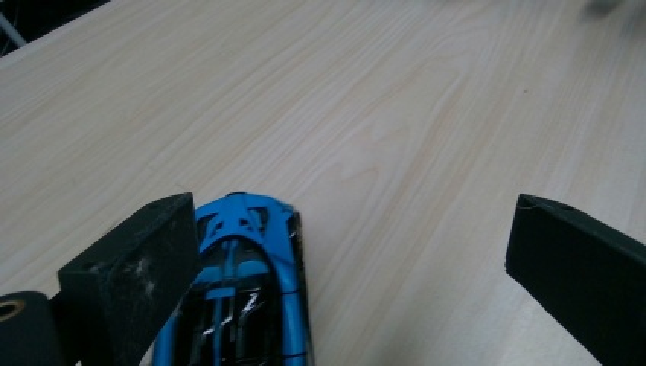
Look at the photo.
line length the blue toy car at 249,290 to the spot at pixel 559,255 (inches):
4.3
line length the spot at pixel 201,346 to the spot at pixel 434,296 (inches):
4.2
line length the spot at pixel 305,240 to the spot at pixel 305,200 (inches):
1.0
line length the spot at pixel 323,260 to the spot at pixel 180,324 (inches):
2.9
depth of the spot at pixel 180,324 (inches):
5.2
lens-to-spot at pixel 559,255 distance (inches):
3.0
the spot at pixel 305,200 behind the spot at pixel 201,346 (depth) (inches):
2.9
